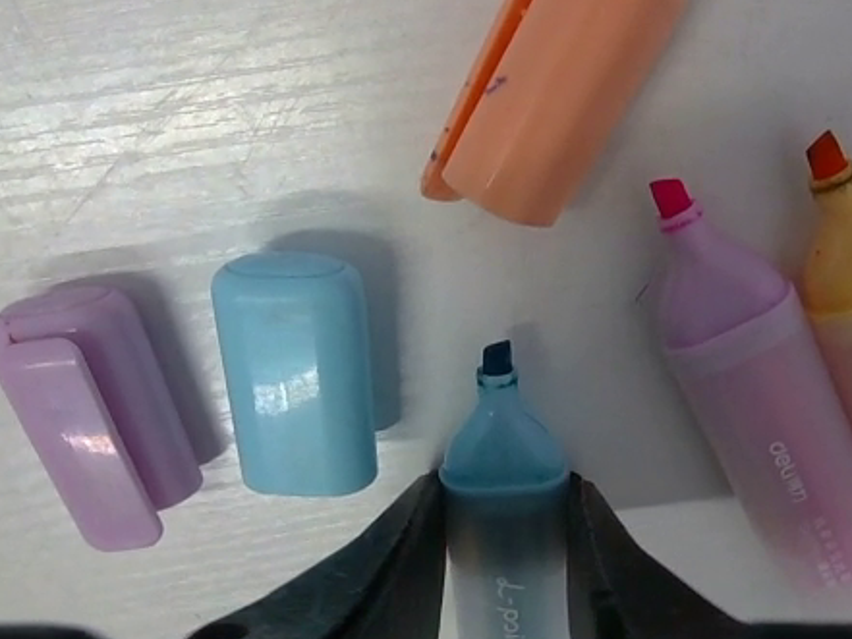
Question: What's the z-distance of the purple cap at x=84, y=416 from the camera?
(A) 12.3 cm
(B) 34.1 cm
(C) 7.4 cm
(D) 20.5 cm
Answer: A

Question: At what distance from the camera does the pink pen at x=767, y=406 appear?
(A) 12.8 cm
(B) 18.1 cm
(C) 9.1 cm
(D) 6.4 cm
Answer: A

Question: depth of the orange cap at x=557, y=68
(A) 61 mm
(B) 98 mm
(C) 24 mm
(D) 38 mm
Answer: B

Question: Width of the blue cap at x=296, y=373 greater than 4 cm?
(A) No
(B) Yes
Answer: A

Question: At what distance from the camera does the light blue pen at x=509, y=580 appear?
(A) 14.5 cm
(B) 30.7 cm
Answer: A

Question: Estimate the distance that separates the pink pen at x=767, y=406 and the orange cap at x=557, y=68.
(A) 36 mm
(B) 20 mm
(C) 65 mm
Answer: C

